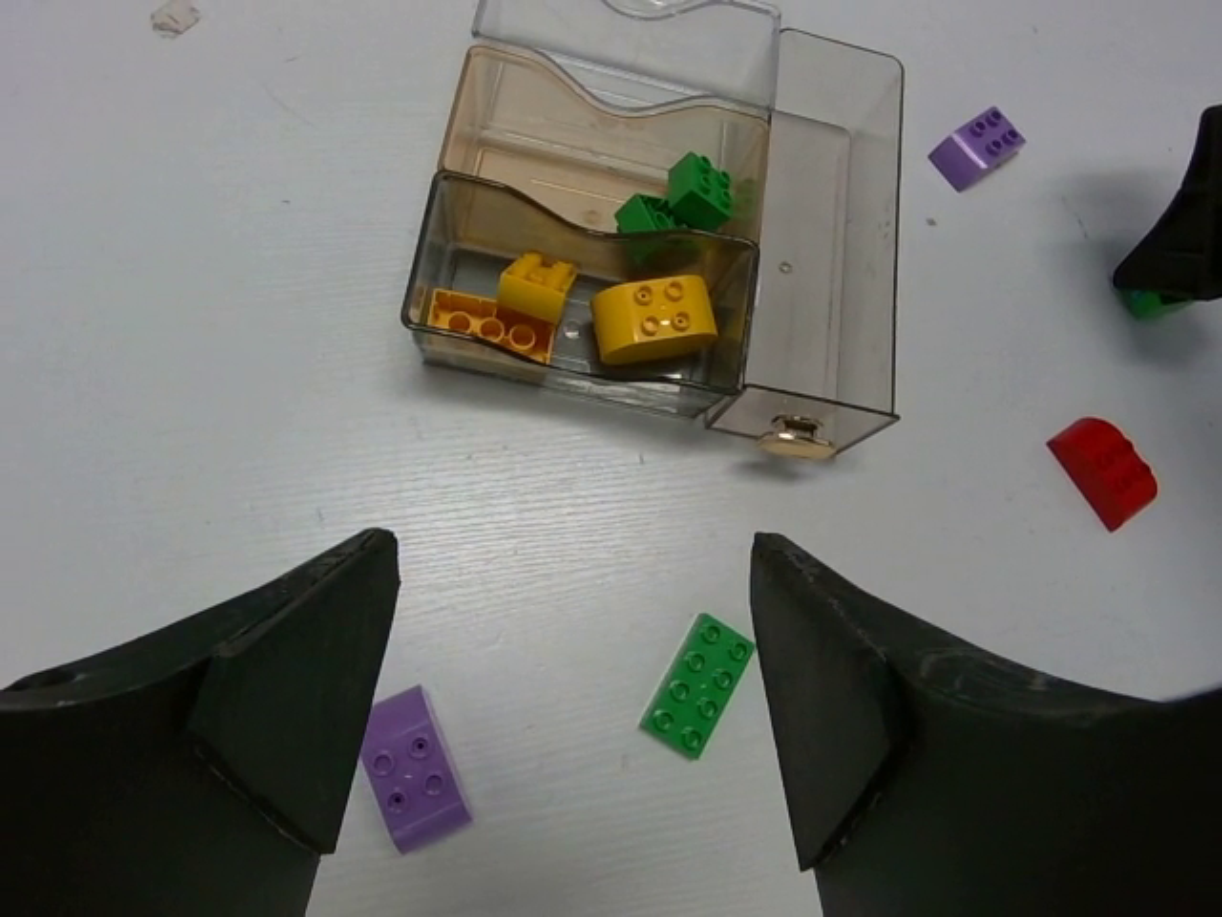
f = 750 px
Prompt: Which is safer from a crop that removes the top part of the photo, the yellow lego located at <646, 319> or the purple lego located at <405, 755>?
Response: the purple lego

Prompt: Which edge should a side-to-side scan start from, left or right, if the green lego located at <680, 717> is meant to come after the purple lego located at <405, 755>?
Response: left

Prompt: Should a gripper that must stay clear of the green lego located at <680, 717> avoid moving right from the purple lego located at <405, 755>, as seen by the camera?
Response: yes

